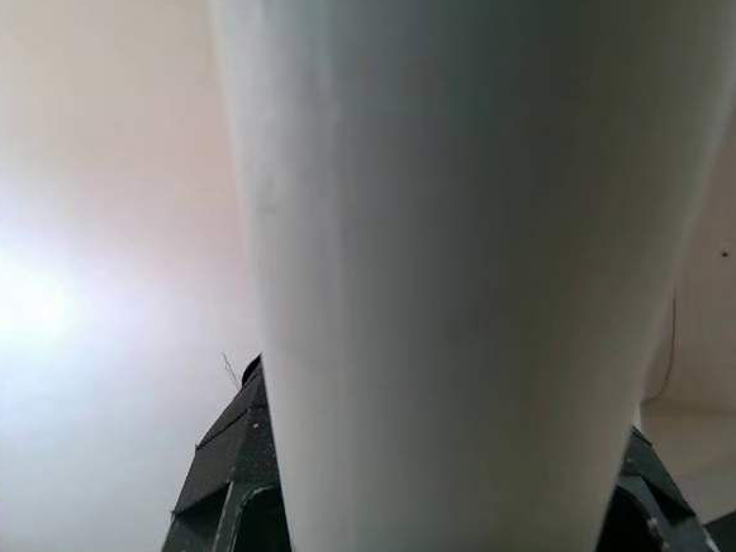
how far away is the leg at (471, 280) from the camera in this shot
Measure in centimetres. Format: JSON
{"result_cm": 5.1}
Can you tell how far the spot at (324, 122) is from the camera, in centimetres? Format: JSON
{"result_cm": 4.9}
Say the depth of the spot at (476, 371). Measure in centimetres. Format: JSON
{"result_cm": 5.5}
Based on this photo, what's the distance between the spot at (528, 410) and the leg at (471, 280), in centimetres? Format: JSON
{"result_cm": 1.7}
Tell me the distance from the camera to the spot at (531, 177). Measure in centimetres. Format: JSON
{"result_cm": 4.8}
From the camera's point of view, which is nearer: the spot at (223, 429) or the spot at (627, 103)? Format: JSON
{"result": "spot at (627, 103)"}
